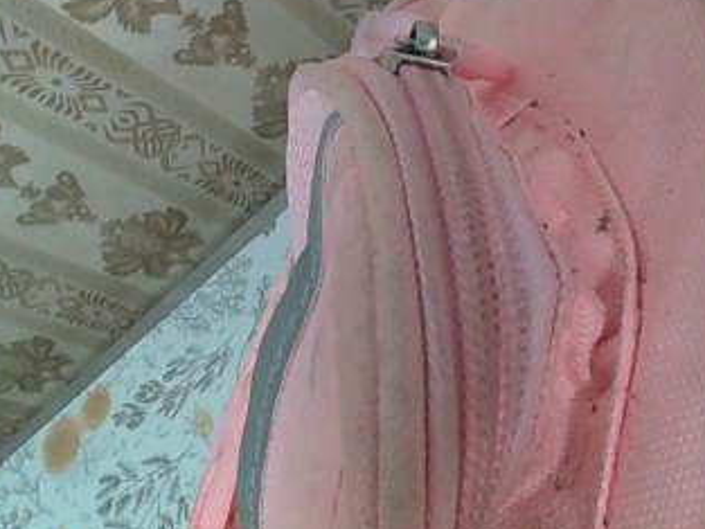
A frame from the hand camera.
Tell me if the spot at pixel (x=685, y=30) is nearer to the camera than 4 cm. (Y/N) N
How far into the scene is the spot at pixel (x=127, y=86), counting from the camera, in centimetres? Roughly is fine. The depth is 49 cm.
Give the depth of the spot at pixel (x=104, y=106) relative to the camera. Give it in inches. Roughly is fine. It's about 19 in away.
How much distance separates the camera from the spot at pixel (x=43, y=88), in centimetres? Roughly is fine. The spot at pixel (x=43, y=88) sits about 47 cm away.
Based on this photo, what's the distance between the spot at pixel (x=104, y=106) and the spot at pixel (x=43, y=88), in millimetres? roughly 34 mm
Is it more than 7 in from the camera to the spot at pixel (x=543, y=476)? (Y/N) N
